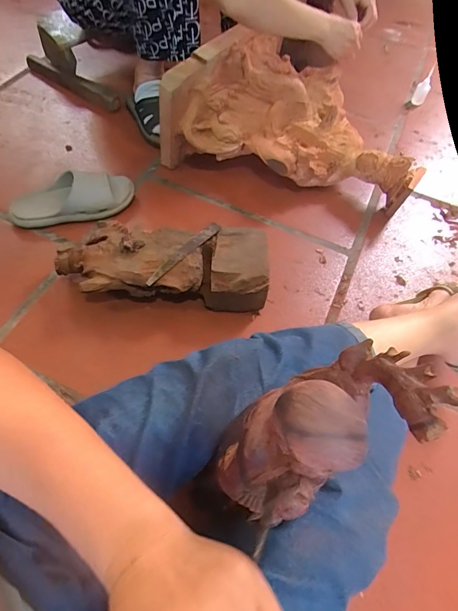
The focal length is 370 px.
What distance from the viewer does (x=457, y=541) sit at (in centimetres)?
51.7

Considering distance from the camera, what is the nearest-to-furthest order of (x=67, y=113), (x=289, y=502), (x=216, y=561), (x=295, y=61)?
(x=216, y=561)
(x=289, y=502)
(x=67, y=113)
(x=295, y=61)

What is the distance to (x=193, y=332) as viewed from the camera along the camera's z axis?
0.68 meters

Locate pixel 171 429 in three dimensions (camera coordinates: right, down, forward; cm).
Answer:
(-5.8, 12.4, 37.5)

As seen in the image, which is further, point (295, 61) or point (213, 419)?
point (295, 61)

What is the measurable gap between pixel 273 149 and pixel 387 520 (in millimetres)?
706

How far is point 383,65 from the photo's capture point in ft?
3.86

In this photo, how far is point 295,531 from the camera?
1.127 ft

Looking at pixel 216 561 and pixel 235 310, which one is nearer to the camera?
pixel 216 561

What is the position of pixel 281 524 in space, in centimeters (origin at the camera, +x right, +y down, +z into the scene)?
(4.8, 20.1, 34.3)

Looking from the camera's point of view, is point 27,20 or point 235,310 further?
point 27,20

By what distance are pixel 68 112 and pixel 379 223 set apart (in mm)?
819

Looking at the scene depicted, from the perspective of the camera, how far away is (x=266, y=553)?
1.108 ft

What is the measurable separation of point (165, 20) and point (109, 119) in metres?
0.30

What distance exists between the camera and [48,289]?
2.322ft

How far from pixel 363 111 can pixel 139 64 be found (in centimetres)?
59.8

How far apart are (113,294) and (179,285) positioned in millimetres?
144

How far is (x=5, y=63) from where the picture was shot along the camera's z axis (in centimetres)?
106.8

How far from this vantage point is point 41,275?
71.4cm

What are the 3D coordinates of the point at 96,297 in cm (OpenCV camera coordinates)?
(-24.7, -1.5, 69.5)

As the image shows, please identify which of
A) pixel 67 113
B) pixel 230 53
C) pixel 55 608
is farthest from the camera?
pixel 67 113

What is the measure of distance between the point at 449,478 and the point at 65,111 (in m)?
1.14

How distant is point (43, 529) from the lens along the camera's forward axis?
33.6 centimetres
